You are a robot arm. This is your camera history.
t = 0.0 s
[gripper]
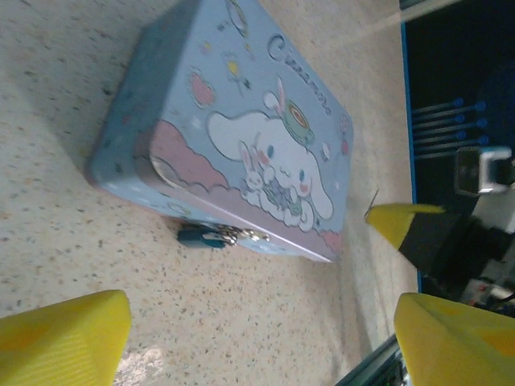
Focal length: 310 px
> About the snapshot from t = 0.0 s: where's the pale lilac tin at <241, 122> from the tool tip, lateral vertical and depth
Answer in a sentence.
To touch the pale lilac tin at <241, 122>, the robot must shift its gripper 0.5 in left, 1.2 in up and 4.0 in forward.
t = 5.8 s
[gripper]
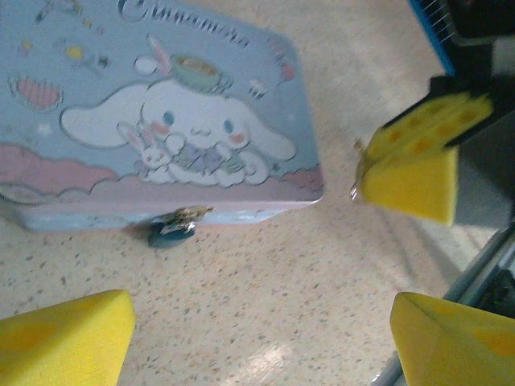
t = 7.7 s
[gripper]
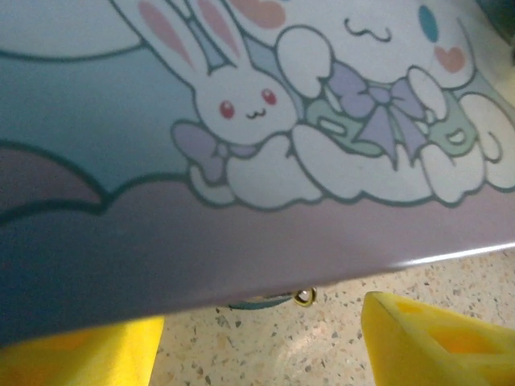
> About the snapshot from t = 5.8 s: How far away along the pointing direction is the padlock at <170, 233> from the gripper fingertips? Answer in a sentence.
Measured along the approach axis, the fingertips are short of the padlock at <170, 233> by 3.6 in.
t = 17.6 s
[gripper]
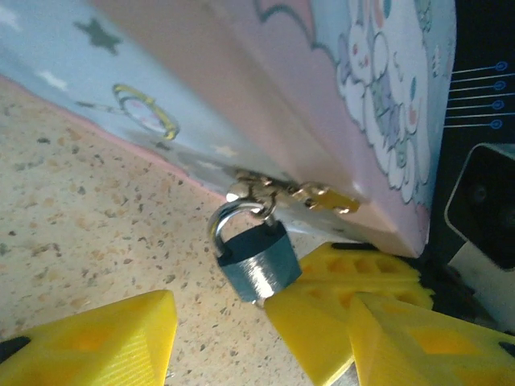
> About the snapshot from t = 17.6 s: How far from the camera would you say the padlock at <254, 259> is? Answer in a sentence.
The distance from the camera to the padlock at <254, 259> is 3.7 in.
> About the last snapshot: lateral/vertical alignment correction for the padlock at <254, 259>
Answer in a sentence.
Depth aside, aligning with the padlock at <254, 259> needs a move of 0.1 in left and 0.5 in up.
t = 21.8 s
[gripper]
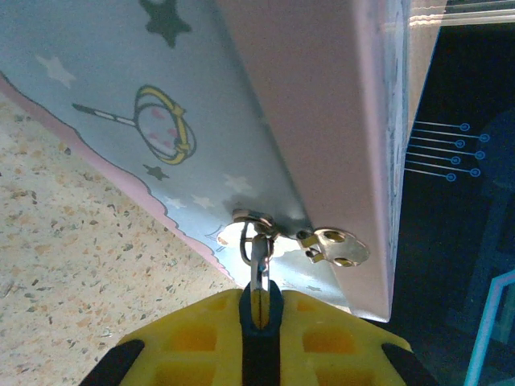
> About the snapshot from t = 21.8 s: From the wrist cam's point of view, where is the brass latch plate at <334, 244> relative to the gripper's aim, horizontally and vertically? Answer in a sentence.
Lining up the fingers on the brass latch plate at <334, 244> means moving them 0.7 in right and 0.9 in up.
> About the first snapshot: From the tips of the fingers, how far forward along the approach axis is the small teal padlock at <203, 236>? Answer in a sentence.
Ignoring sideways offset, the small teal padlock at <203, 236> is ahead of the fingertips along the gripper's pointing direction by 4.0 in.
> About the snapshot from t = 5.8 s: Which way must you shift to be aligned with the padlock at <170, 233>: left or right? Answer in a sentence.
Relative to the end effector, the padlock at <170, 233> falls on the left.
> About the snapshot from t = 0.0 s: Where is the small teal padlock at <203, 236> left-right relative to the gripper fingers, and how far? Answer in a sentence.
The horizontal offset in the image from the tool tip to the small teal padlock at <203, 236> is 1.5 in left.
